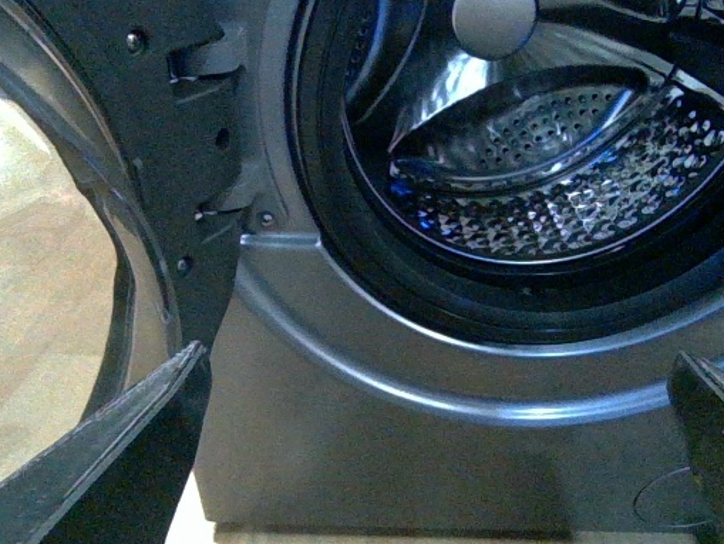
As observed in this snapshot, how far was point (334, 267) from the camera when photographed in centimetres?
42.8

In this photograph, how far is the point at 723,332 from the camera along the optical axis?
45.1 centimetres

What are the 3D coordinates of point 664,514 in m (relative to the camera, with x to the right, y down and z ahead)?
(0.317, 0.254, 0.583)

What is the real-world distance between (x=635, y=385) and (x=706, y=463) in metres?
0.449

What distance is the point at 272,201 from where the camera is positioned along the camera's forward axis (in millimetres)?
398

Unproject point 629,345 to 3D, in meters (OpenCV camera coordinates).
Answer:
(0.222, 0.061, 0.463)

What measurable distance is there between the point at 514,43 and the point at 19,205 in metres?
0.702

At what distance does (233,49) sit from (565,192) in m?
0.416

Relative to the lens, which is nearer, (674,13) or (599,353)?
(599,353)

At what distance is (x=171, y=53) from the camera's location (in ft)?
0.958

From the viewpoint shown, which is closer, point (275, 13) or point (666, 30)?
point (275, 13)

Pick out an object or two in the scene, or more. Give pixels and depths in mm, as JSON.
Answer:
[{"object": "drum", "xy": [566, 182], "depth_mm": 635}]

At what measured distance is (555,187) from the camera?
63.7cm

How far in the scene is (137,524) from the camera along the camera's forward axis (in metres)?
0.079

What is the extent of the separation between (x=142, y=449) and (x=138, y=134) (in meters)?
0.220

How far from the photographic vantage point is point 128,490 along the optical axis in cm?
7.6

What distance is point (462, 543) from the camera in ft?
2.063

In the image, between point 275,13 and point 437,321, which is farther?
point 437,321
